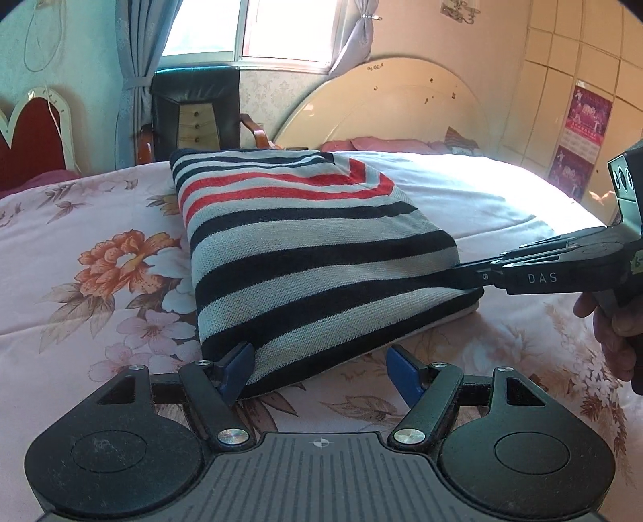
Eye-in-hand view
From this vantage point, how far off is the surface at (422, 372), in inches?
4.2 in from the camera.

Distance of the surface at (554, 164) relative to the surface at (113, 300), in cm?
315.4 cm or so.

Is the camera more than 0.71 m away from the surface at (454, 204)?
no

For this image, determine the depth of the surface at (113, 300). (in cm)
Somewhere near 19.4 cm.

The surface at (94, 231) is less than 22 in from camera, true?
yes

